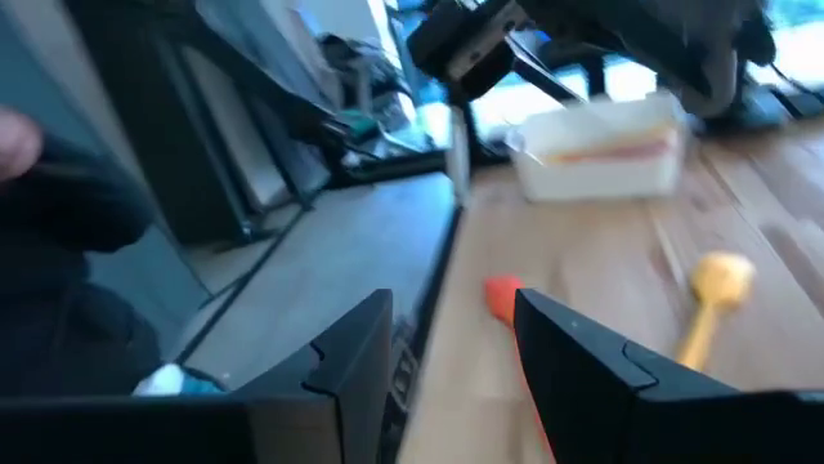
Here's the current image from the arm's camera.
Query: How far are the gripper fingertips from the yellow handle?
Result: 0.292 meters
